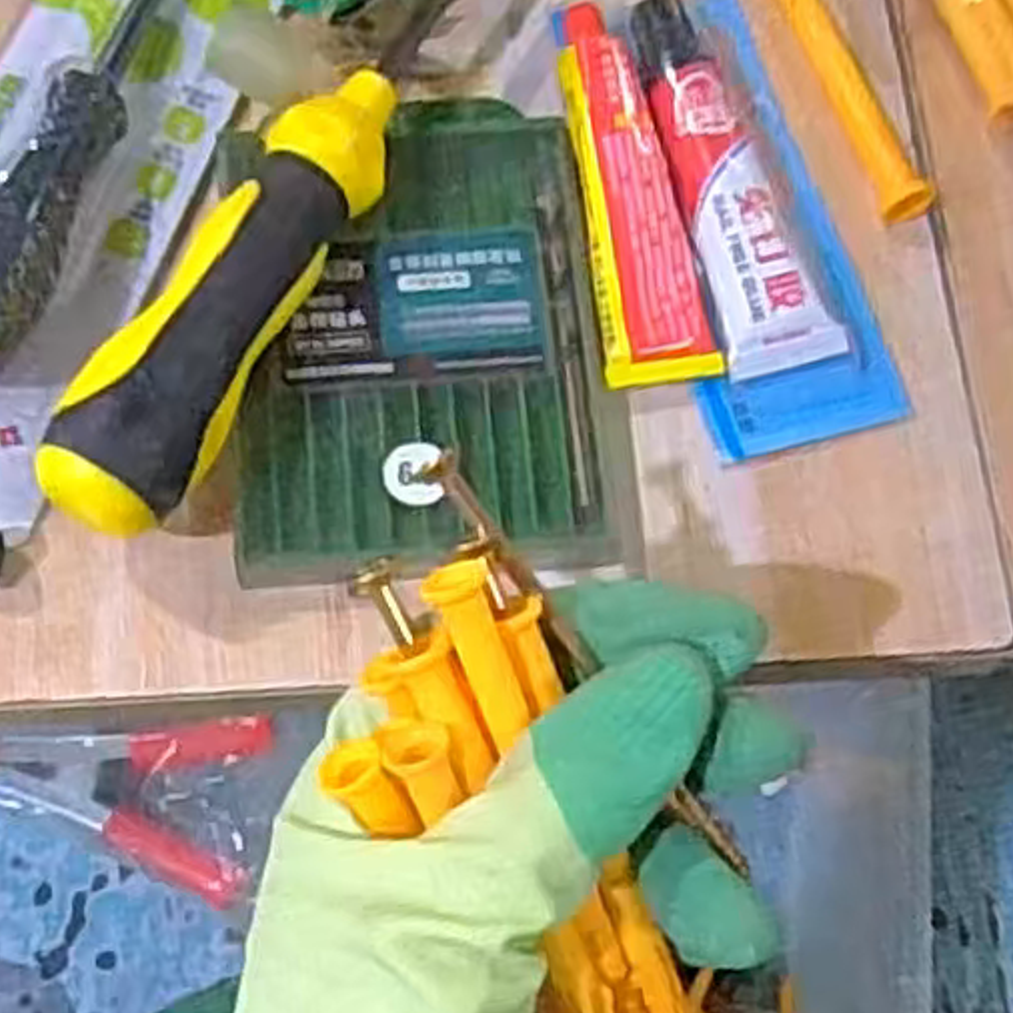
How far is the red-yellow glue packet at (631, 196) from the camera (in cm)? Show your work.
Edges: (589, 2), (651, 388)
True size: about 9.3 cm
Size in pixels = sqrt((651 - 589)^2 + (388 - 2)^2) = 391 px
Focal length: about 1320 px
Depth = focal length * true size / size in pixels = 1320 * 9.3 / 391 = 31.4 cm
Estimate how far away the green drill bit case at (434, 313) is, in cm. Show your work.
Edges: (434, 102), (434, 560)
True size: about 10.7 cm
Size in pixels = 560 - 102 = 458 px
Depth = focal length * true size / size in pixels = 1320 * 10.7 / 458 = 30.8 cm
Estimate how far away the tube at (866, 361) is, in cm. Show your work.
Edges: (641, 2), (816, 445)
True size: about 11.5 cm
Size in pixels = sqrt((816 - 641)^2 + (445 - 2)^2) = 476 px
Depth = focal length * true size / size in pixels = 1320 * 11.5 / 476 = 31.9 cm
